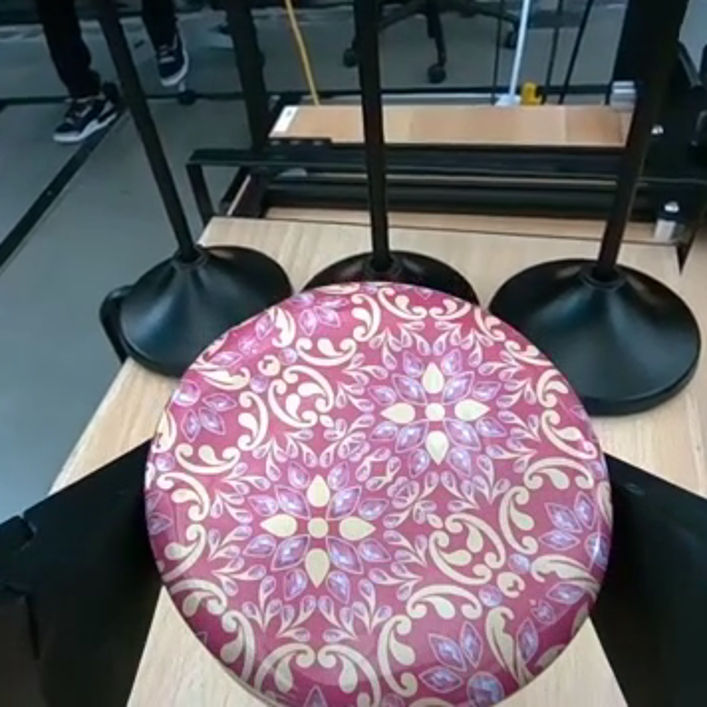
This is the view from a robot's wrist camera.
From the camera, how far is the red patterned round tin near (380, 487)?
approx. 3.3 inches
